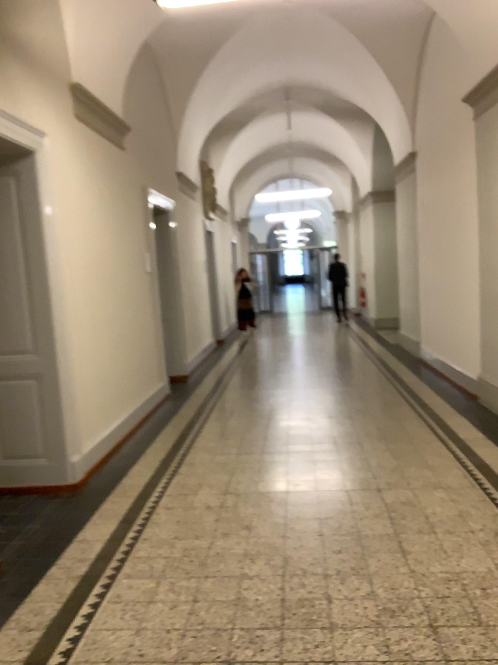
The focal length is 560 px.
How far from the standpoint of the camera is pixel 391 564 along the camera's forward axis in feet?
8.87

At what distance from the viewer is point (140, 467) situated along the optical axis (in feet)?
14.0

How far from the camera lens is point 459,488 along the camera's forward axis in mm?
3535

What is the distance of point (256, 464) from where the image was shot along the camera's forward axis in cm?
417

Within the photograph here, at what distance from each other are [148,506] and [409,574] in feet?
5.53

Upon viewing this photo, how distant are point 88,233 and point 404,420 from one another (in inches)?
125

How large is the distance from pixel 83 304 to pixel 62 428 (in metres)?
1.03

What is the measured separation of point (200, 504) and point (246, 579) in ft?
3.10

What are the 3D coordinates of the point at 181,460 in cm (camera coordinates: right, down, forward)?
(-54, 101, 438)

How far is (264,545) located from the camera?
2.94 m

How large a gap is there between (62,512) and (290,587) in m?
1.72

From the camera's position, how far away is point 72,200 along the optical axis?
171 inches

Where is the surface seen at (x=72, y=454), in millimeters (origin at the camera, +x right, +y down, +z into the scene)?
(-1283, 896, 4031)

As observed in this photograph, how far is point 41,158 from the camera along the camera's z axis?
12.3ft

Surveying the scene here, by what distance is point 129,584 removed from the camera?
2.66m

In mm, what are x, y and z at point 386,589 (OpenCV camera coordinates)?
(610, 1157, 2492)

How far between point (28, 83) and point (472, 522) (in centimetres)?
386

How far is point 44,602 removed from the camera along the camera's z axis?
2.56 m
